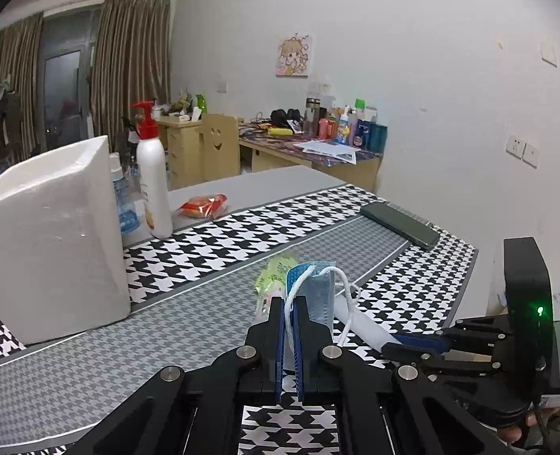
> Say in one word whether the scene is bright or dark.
Bright
> How far from the camera would you say the point near (317,289) is? (in centimetres) Reply in plain English.
From where the picture was taken, the point near (317,289) is about 13.1 cm away.
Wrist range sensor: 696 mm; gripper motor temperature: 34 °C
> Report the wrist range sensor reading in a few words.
696 mm
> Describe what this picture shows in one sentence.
Black robot gripper fingers reach over a table with a checkered and striped cover that holds bottles and other items, with a desk, curtains and a pale wall in the background.
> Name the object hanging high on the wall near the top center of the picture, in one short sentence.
It is a small picture of a cartoon-style character.
